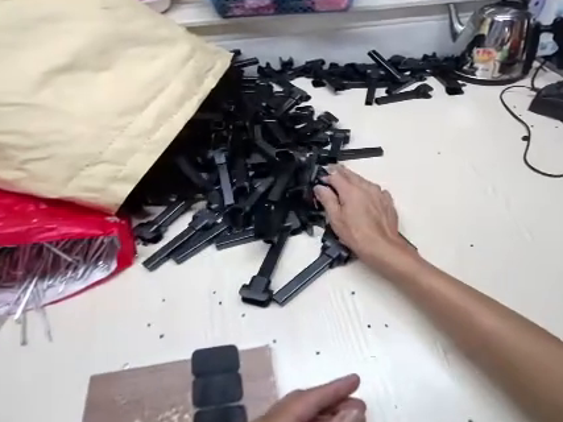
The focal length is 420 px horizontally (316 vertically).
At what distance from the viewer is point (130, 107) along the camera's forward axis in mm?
433

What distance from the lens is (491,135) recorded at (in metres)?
0.61

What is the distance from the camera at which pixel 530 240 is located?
486mm

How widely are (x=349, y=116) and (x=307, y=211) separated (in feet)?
0.84

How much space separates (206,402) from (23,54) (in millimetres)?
451

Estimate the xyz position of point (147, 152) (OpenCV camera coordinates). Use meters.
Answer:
(-0.144, -0.085, 0.441)

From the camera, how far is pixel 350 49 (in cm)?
73.0

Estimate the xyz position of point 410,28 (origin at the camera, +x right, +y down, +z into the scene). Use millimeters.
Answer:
(247, -457, 708)

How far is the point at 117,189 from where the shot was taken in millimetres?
441

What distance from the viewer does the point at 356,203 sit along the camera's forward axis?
1.480 feet

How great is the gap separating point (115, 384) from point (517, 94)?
756 mm

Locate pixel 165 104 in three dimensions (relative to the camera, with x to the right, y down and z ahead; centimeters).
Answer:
(-13.3, -16.2, 45.1)

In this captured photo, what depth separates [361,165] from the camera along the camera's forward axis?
1.912 ft

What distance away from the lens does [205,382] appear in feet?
1.31

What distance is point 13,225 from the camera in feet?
1.33
